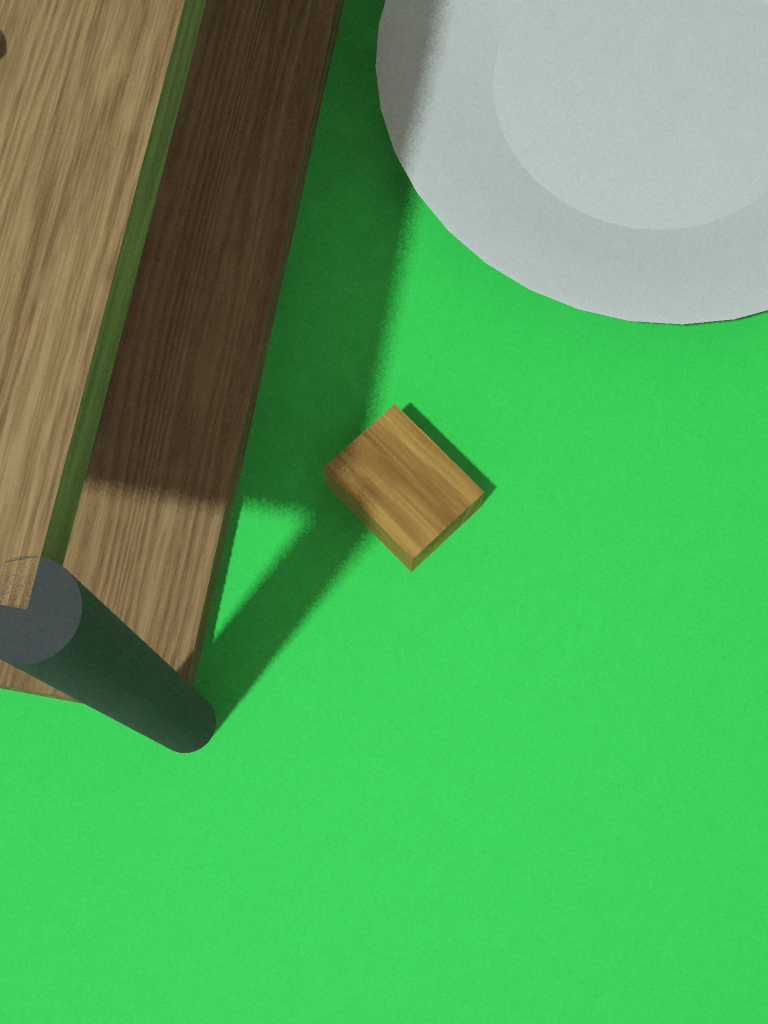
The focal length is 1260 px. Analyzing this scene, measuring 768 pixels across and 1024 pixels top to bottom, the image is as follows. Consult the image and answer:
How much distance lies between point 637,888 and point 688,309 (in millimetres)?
211

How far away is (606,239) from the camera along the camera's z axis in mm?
495

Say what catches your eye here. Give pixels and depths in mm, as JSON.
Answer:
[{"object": "block", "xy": [403, 487], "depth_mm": 453}]

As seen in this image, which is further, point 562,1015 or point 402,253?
point 402,253

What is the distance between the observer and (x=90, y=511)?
1.494ft

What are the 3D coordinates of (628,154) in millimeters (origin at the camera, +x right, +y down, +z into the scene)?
(98, -144, 508)

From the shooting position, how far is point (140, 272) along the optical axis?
0.480 metres

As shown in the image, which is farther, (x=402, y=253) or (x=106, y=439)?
(x=402, y=253)

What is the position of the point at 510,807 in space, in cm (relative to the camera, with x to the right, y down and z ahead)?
(4.4, 10.4, 44.4)

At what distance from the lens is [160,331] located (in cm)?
47.4

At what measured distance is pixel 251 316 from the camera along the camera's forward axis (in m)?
0.476

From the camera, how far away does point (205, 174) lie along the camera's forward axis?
492 mm

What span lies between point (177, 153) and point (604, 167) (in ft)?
0.557

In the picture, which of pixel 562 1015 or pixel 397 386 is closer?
pixel 562 1015

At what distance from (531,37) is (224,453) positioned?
220 millimetres

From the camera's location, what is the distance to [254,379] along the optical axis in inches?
18.53

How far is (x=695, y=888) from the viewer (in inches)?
17.22

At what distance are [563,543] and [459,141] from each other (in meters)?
0.166
